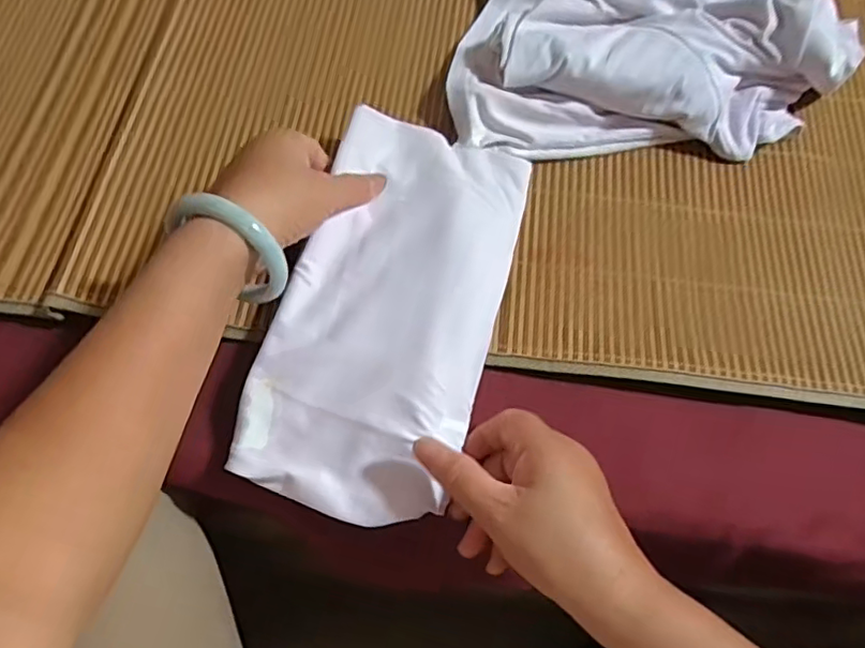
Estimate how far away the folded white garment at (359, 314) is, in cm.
40.4
